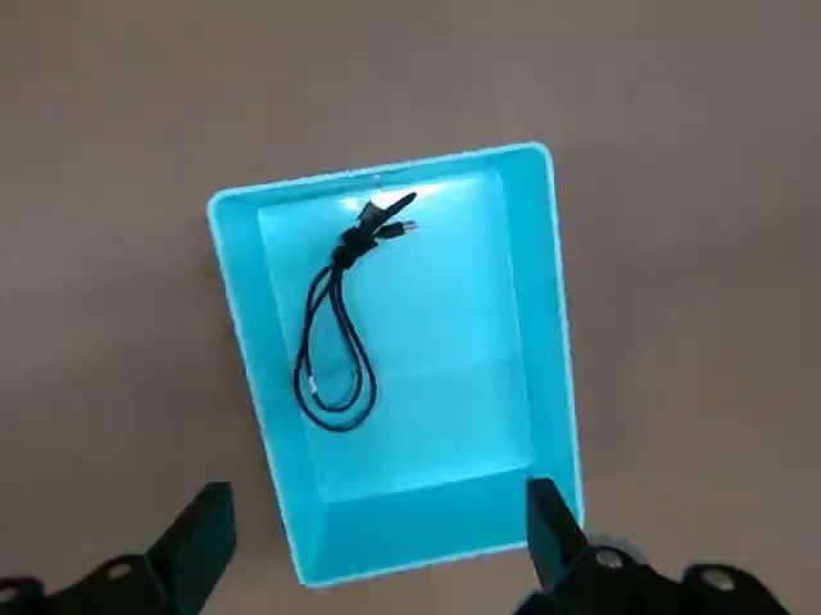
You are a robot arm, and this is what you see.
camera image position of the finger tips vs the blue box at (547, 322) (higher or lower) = Lower.
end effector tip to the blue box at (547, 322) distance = 28.6 cm.
